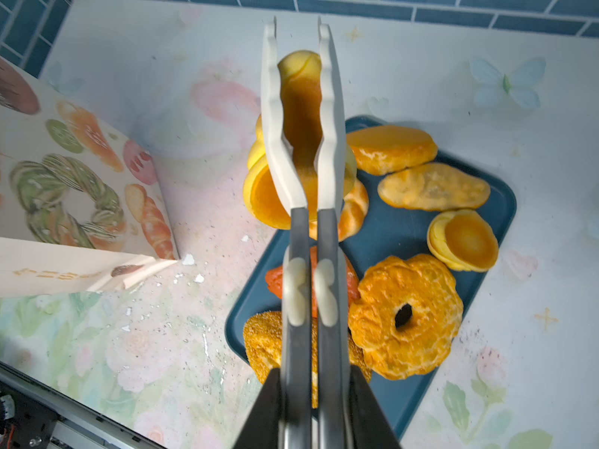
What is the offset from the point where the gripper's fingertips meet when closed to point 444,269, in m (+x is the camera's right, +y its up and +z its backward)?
(0.168, 0.005, -0.197)

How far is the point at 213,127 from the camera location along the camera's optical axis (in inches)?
18.12

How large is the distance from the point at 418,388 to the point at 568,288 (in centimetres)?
22.4

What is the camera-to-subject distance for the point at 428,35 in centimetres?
41.4

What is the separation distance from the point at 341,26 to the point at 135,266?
1.611 feet

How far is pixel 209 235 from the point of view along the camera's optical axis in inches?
16.41

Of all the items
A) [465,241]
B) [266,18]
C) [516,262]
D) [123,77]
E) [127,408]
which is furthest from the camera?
[123,77]

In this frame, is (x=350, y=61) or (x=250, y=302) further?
(x=350, y=61)

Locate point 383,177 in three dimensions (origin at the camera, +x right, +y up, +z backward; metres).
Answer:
(0.125, 0.064, -0.370)

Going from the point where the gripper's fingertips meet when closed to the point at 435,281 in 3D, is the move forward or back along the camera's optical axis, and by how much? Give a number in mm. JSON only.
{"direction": "forward", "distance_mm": 192}

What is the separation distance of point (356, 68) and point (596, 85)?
13.30 inches

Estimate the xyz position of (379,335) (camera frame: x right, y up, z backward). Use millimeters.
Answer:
(90, -116, -273)

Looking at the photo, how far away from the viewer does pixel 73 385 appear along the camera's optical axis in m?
0.41

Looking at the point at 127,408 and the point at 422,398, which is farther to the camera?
the point at 127,408

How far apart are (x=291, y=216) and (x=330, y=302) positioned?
0.111 feet

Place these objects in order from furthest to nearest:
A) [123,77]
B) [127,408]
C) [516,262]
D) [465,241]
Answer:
[123,77] → [127,408] → [516,262] → [465,241]

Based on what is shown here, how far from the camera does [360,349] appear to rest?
11.55 inches

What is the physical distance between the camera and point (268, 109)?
0.362 ft

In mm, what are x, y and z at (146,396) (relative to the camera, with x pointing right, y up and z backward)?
(-231, -245, -384)

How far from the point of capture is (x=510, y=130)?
1.165 ft

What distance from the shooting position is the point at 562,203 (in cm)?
32.1

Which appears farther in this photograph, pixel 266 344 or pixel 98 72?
pixel 98 72

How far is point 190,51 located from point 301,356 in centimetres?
59.1

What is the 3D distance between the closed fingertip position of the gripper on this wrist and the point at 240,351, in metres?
0.30

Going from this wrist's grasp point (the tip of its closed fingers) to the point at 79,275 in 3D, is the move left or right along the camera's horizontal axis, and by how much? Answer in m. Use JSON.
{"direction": "left", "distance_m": 0.263}

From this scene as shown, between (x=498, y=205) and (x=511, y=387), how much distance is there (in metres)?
0.22

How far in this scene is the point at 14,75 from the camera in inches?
11.52
